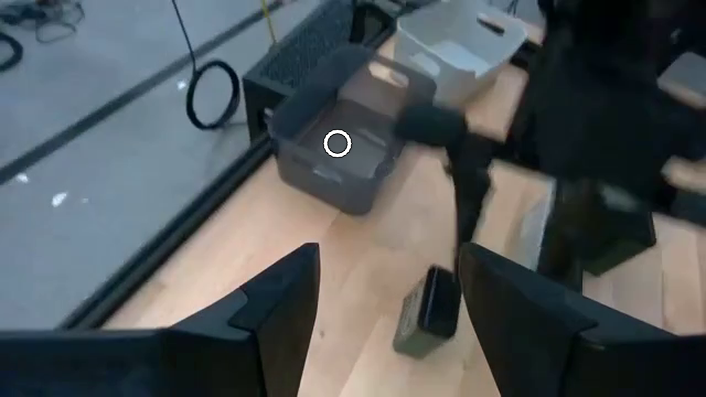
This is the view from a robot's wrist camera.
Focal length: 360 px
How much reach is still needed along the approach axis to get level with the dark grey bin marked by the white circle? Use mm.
The dark grey bin marked by the white circle: 375 millimetres.

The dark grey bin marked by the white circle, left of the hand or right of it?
Left for the dark grey bin marked by the white circle.

